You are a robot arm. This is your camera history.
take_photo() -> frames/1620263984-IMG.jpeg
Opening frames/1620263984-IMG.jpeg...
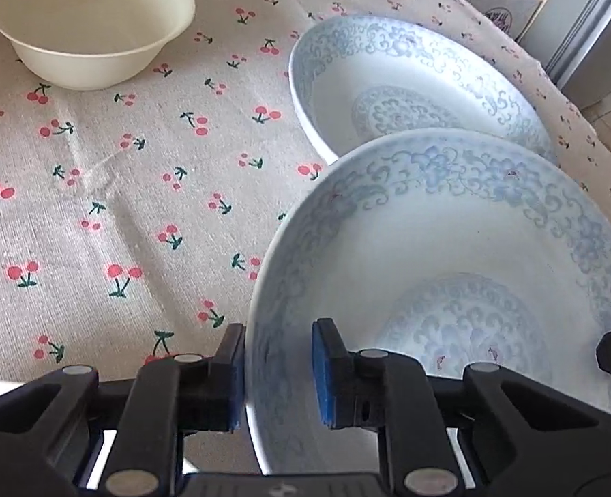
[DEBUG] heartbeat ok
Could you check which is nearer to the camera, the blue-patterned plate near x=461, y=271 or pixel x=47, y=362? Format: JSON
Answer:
{"result": "pixel x=47, y=362"}
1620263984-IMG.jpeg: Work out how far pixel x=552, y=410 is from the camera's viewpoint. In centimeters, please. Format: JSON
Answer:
{"result_cm": 8.1}
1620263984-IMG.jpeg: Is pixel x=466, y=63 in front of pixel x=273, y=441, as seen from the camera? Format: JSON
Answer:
{"result": false}
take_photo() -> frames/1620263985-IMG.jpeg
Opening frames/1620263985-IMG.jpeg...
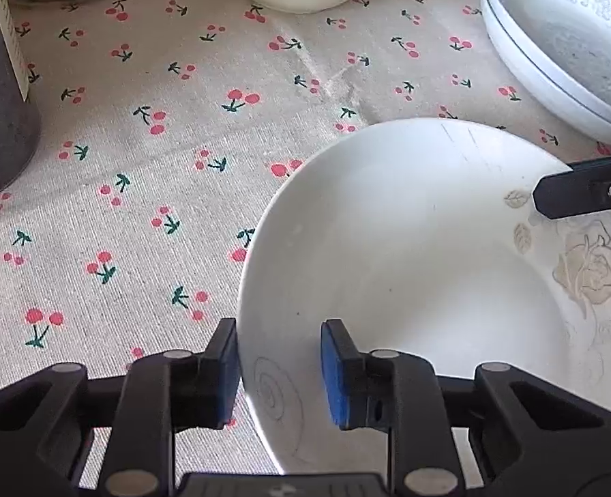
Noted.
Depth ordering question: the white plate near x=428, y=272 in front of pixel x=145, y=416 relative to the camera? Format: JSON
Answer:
{"result": false}
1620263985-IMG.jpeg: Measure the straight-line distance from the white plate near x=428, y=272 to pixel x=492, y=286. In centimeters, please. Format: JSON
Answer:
{"result_cm": 2.8}
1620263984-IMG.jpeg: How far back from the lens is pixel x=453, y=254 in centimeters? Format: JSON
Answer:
{"result_cm": 20.1}
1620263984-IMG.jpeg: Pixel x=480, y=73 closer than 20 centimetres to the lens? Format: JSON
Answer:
{"result": false}
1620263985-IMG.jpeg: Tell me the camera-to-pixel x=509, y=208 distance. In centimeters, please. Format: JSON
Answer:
{"result_cm": 20.1}
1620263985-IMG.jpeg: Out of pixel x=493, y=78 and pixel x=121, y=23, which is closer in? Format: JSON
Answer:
{"result": "pixel x=121, y=23"}
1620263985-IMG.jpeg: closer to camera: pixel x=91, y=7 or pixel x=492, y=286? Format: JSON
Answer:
{"result": "pixel x=492, y=286"}
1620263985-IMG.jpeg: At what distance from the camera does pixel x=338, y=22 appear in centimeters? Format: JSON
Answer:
{"result_cm": 26.2}
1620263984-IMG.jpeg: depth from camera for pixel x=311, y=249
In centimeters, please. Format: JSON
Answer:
{"result_cm": 17.7}
